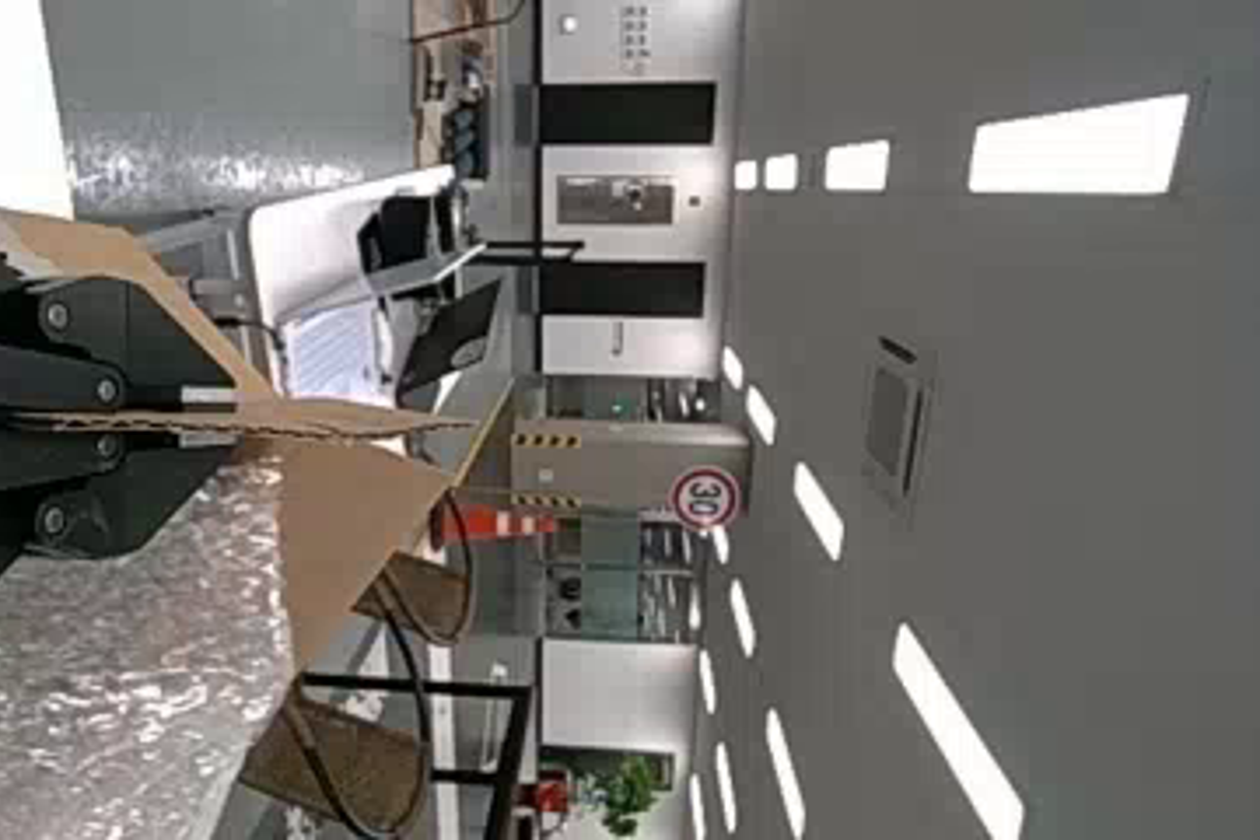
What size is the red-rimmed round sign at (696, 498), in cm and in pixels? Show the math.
Actual span ≈ 48.2 cm
Edges: (670, 498), (740, 498)
Span in pixels = 740 - 670 = 70 px
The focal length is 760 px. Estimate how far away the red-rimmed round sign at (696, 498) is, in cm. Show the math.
Depth = focal length · actual span / span in pixels = 760 · 48.2 / 70 = 523.3 cm
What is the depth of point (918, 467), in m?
3.79
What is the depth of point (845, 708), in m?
4.84
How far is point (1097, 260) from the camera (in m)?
2.44
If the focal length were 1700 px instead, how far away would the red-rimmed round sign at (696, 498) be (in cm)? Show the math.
Depth = focal length · actual span / span in pixels = 1700 · 48.2 / 70 = 1170.6 cm
